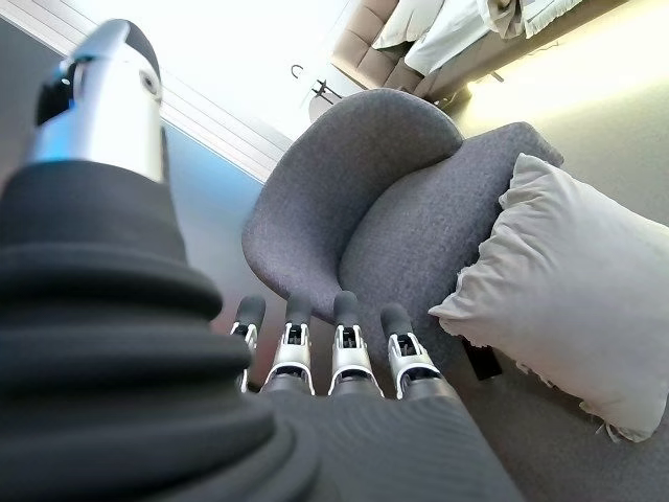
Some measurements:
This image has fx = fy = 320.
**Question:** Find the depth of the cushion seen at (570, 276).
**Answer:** 549 mm

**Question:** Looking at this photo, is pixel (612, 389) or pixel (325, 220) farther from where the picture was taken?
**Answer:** Pixel (325, 220)

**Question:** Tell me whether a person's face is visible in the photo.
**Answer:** No, no face is visible.

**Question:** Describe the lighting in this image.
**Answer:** Bright, with overexposed areas near the top

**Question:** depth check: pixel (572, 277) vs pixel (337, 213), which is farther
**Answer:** Pixel (337, 213)

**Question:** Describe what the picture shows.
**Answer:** A black and silver robotic hand reaches toward a grey upholstered armchair beside a pale pillow with frayed edges, with beige tufted furniture in the background.

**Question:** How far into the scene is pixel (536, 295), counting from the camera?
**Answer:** 560 mm

